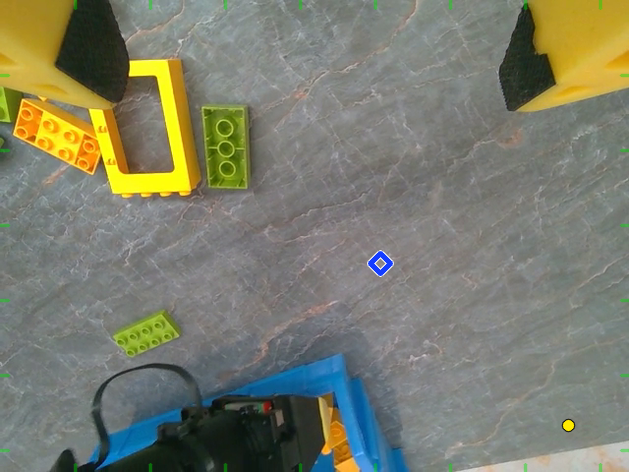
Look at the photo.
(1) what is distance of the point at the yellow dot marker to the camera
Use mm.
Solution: About 478mm from the camera.
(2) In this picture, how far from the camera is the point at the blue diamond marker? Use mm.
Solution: I'd estimate 374mm.
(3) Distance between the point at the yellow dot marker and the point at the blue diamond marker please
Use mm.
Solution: Looks like 344mm.
